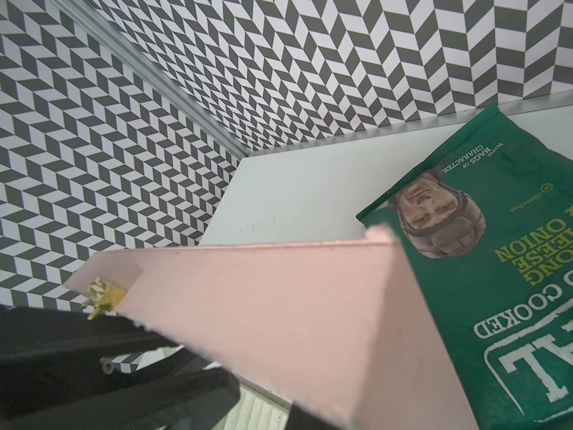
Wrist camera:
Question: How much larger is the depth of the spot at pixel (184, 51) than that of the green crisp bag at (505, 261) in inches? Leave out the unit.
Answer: 10.3

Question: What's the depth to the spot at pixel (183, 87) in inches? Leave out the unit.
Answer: 22.1

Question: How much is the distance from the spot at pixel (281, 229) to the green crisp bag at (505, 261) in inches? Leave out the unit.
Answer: 12.4

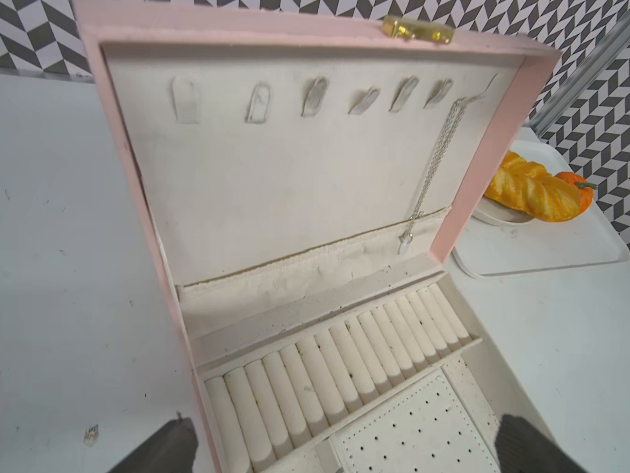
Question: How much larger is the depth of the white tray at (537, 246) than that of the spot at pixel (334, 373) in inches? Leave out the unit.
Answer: 9.3

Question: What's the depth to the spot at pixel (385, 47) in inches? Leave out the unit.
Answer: 5.2

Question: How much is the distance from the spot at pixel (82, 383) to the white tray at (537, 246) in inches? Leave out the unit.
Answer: 23.1

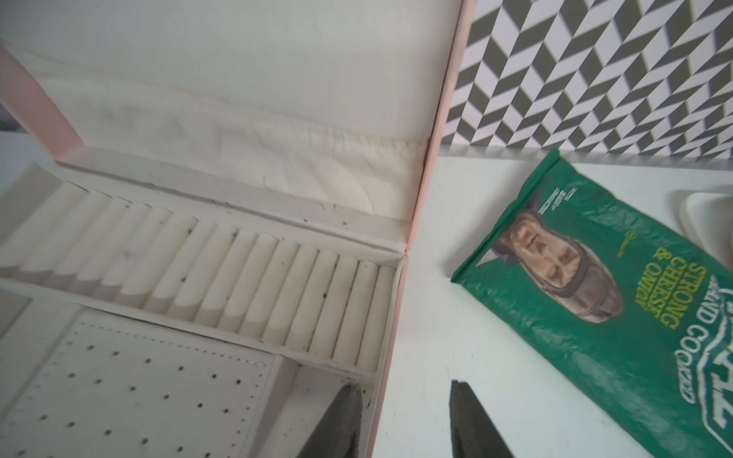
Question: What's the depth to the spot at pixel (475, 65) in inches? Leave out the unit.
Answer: 9.4

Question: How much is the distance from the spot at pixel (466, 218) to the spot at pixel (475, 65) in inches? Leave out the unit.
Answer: 5.4

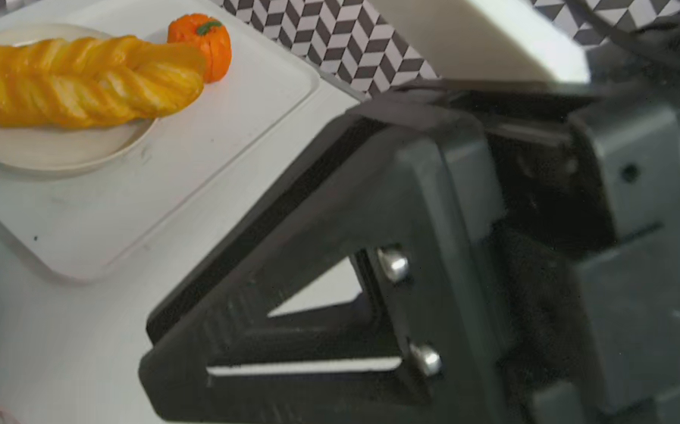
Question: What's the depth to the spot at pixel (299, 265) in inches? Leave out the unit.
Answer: 4.3

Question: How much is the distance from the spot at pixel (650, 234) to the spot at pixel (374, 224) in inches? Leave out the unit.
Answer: 1.7

